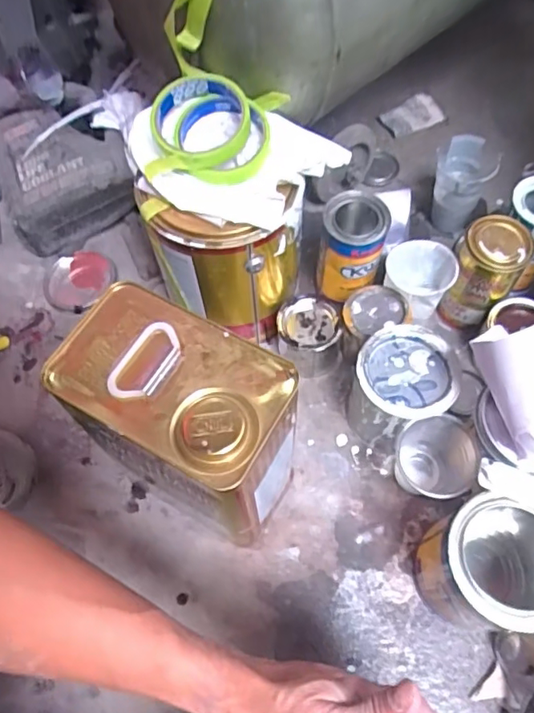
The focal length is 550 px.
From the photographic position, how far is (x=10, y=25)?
2.908 feet

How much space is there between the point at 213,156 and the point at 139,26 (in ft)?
1.20

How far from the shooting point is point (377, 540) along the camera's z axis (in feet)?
1.90

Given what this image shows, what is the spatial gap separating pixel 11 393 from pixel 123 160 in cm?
33.9

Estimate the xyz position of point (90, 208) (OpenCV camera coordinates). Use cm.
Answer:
(-23.9, -20.0, 74.4)

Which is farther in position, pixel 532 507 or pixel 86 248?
pixel 86 248

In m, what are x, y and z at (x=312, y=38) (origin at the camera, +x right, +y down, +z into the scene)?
(0.040, -0.280, 0.487)

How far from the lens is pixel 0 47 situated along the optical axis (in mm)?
861

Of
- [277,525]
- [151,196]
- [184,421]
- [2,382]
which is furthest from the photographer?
[2,382]

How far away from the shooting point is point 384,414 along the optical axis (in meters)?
0.54

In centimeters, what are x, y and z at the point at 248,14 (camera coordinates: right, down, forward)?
(-1.6, -29.4, 47.4)

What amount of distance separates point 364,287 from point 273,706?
1.485 ft

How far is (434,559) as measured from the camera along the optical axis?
1.780 ft

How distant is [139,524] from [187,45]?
0.49 m

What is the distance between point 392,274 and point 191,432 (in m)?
0.39

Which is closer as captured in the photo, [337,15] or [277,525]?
[337,15]

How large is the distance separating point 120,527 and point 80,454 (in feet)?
0.33

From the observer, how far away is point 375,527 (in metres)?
0.58

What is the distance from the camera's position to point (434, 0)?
0.54 meters

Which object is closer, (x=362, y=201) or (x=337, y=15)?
(x=337, y=15)

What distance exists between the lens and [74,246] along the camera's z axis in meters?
0.80

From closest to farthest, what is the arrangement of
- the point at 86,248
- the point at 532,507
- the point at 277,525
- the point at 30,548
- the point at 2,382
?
the point at 30,548, the point at 532,507, the point at 277,525, the point at 2,382, the point at 86,248

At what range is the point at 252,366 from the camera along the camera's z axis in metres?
0.40
